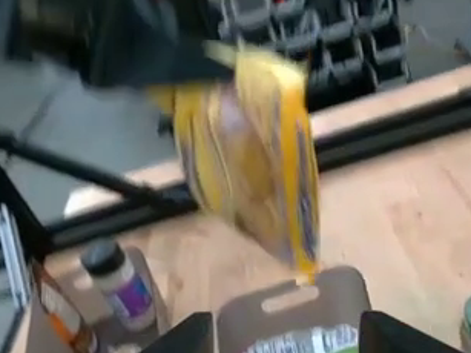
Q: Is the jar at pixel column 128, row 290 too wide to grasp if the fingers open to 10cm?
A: no
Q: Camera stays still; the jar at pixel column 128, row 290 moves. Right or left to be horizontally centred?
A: right
